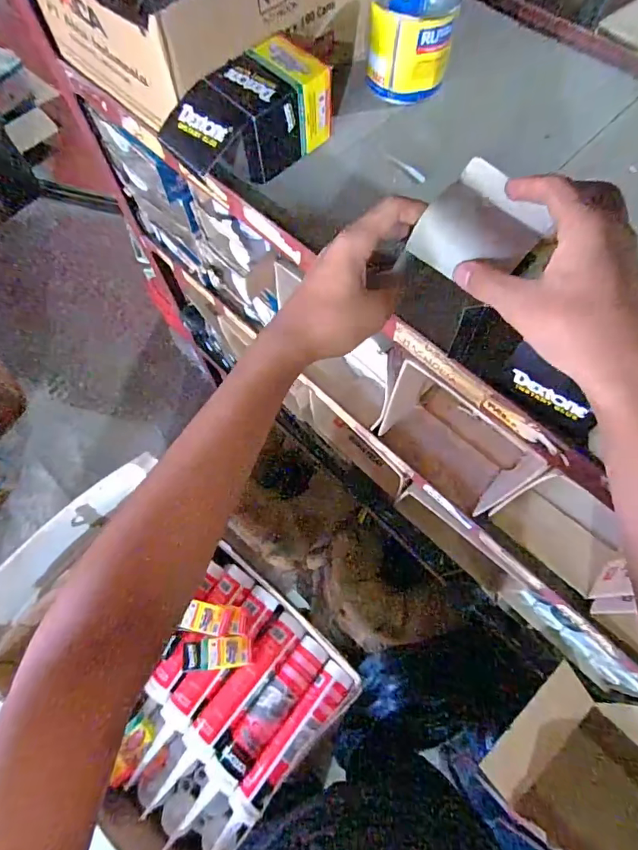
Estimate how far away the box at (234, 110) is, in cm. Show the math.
Opposite edges: (185, 165), (328, 65)
Physical span ≈ 18.5 cm
Span in the image = √((328 - 185)² + (165 - 65)²) = 174 px
Focal length ≈ 460 px
Distance from the camera = focal length · physical span / span in the image = 460 · 18.5 / 174 = 48.9 cm
